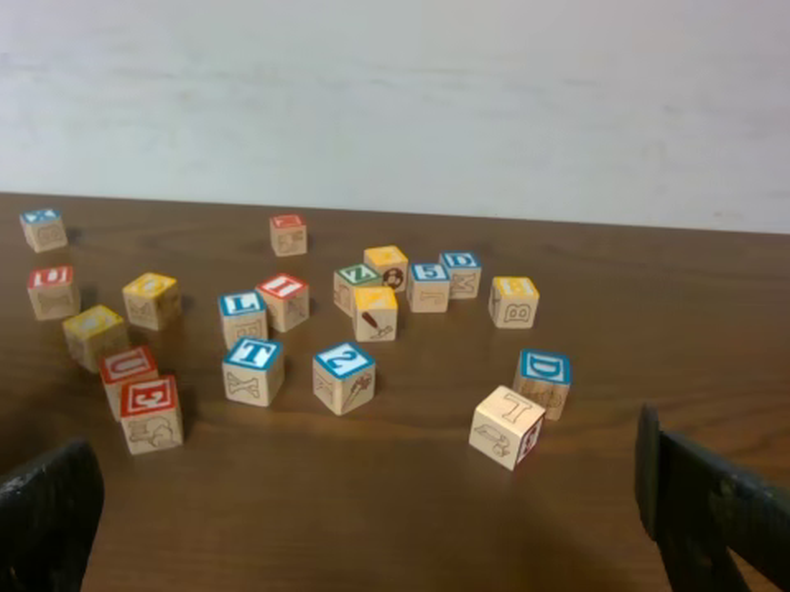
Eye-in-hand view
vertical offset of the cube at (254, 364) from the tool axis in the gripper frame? 10.6 cm down
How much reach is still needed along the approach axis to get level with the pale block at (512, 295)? ~30.7 cm
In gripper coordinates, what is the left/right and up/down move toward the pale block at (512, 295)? 11.4 cm to the right and 10.3 cm down
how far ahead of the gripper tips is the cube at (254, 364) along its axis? ~21.1 cm
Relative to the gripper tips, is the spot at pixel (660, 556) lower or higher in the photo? lower
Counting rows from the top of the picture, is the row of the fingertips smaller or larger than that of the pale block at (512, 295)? larger
